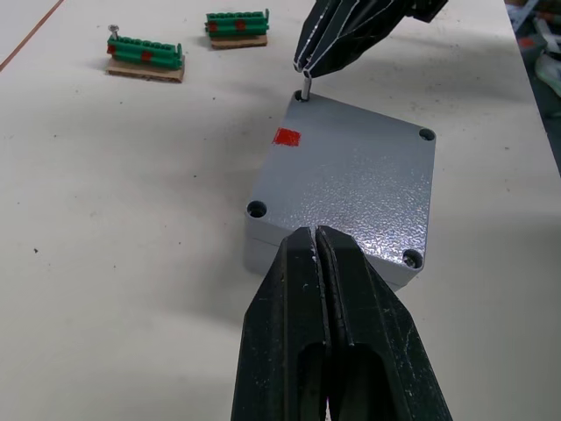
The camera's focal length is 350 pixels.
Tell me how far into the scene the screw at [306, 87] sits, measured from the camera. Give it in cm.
15.8 centimeters
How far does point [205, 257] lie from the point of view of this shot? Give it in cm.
17.6 centimeters
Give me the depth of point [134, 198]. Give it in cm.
19.0 centimeters
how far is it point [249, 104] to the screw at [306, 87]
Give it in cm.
8.7 centimeters
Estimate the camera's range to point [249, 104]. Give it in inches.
9.3 inches
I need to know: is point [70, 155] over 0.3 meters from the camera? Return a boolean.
false
